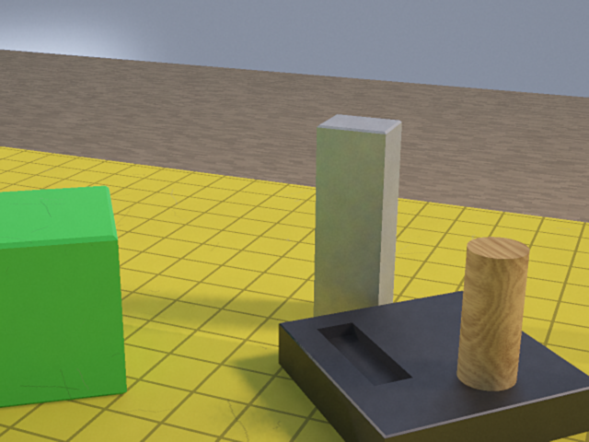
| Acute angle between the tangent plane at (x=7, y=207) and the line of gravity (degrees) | 90 |
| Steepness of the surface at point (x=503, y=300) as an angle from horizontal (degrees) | 90 |
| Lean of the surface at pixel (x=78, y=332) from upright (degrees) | 0 |
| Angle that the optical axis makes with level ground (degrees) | 19 |
